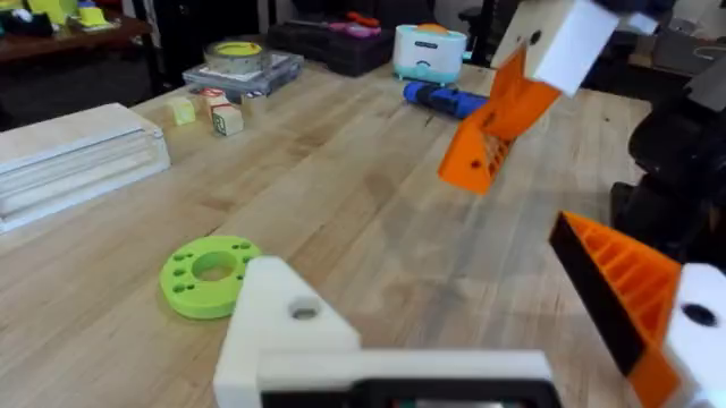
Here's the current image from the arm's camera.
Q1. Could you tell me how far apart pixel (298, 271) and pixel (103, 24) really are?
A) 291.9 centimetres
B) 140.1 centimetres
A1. B

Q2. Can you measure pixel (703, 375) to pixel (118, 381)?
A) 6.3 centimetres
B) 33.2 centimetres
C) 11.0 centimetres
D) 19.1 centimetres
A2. B

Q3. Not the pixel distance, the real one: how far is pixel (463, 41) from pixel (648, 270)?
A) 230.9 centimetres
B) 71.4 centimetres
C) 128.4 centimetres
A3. B

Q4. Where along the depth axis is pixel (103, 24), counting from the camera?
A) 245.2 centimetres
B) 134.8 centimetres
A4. B

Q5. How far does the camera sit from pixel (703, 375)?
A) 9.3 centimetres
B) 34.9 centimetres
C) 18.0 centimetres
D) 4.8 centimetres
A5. A

